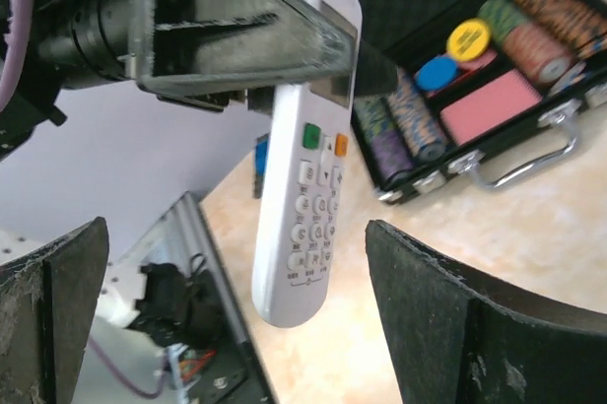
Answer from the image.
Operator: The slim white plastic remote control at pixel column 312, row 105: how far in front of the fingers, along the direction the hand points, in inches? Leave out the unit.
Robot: 1.7
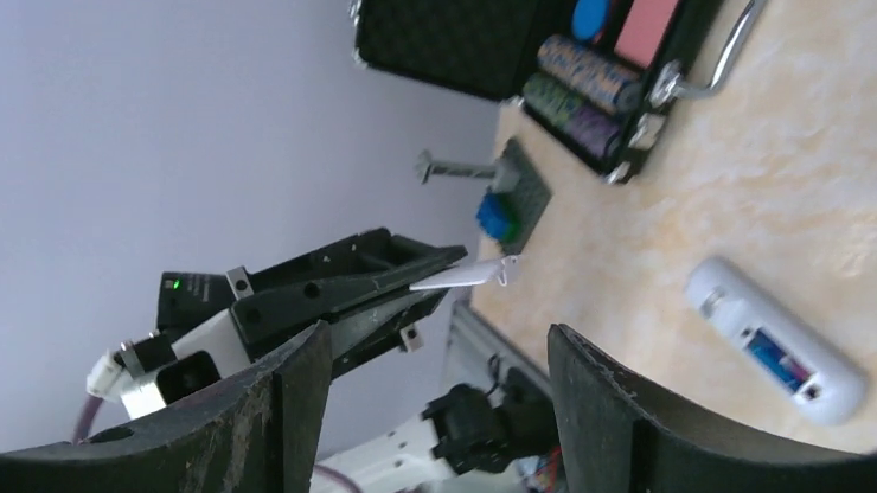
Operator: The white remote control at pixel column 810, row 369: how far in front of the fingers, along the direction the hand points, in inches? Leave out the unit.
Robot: 3.1
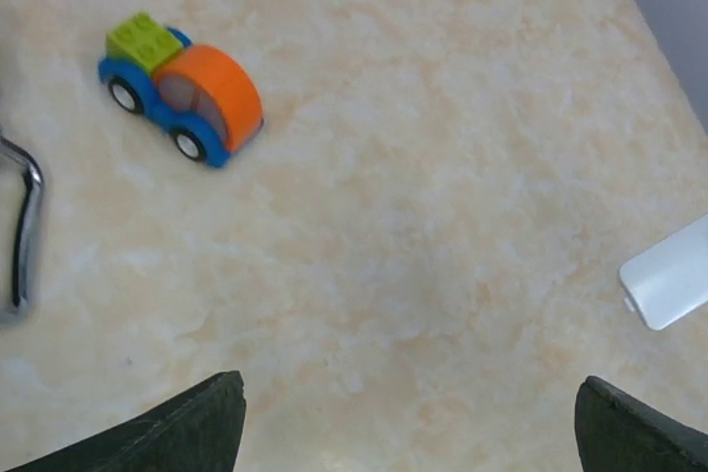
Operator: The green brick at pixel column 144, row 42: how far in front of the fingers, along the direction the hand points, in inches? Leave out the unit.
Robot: 10.6
